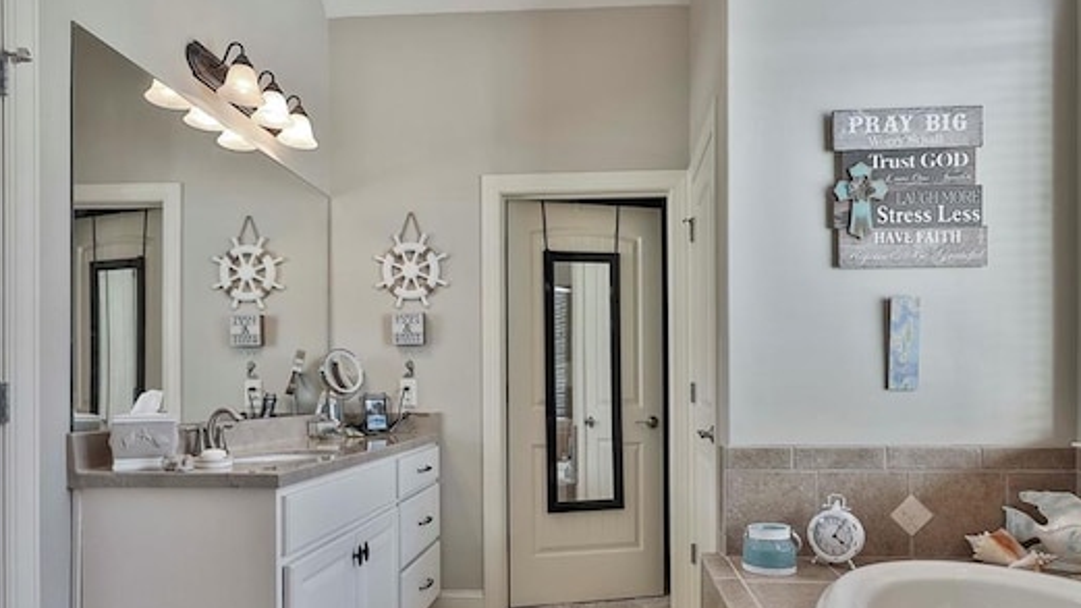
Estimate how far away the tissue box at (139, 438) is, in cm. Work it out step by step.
Opposite edges: (108, 442), (179, 442)
Actual span ≈ 18.4 cm
Span in the image = 179 - 108 = 71 px
Focal length ≈ 610 px
Distance = focal length * actual span / span in the image = 610 * 18.4 / 71 = 158.1 cm
